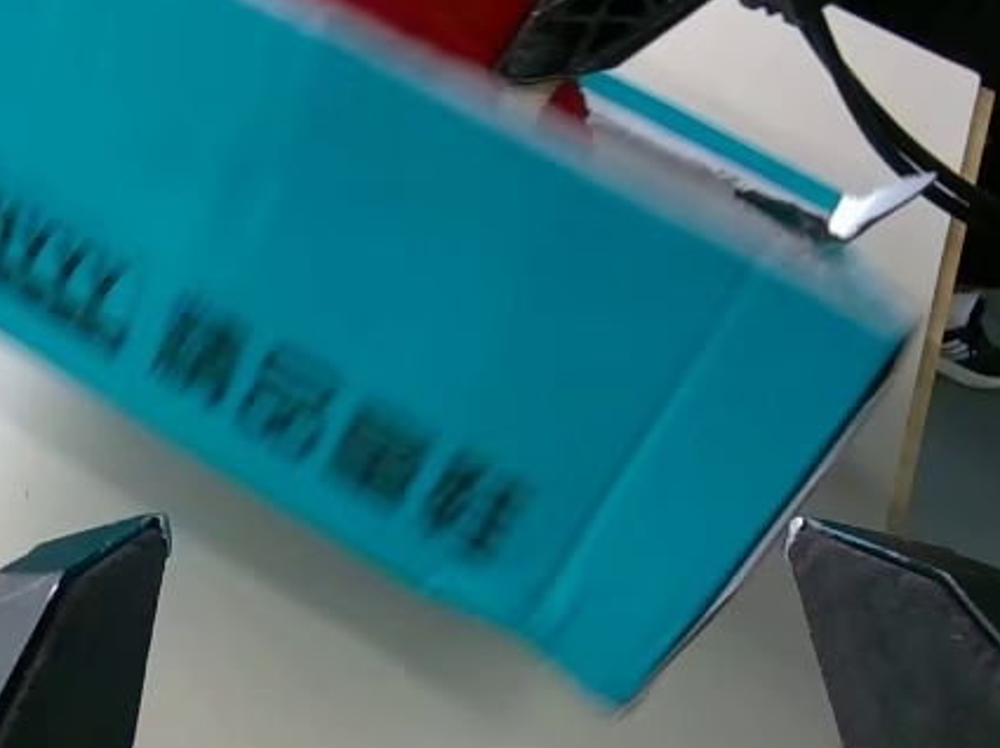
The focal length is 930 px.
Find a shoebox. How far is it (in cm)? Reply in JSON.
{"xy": [657, 330], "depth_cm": 14.5}
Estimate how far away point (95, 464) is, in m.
0.22
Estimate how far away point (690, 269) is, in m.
0.14
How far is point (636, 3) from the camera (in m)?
0.19
